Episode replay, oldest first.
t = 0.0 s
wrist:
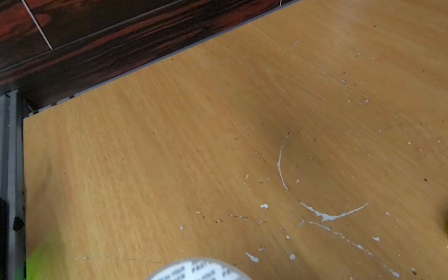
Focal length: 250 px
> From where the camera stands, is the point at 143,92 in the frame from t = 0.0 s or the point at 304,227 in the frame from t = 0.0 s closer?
the point at 304,227 in the frame from t = 0.0 s
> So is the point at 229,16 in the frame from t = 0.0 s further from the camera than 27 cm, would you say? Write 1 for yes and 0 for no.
1
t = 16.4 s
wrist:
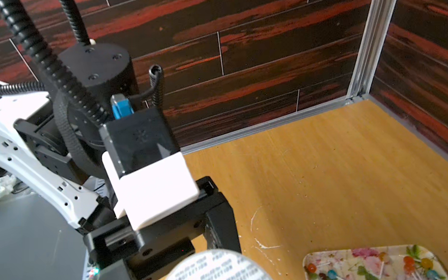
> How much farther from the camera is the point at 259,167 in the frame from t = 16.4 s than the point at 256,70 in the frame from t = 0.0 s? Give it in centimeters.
29.4 cm
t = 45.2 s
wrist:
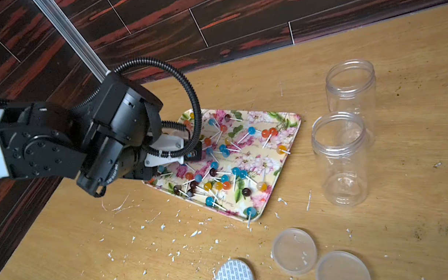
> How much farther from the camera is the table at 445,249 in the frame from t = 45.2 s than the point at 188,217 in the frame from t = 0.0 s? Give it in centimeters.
6.2 cm
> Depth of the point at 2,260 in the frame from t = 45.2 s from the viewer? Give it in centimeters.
60.0 cm
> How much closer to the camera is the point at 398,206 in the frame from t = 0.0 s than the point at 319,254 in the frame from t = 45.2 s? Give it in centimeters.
9.6 cm
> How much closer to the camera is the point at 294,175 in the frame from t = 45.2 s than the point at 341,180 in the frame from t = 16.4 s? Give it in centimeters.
19.5 cm
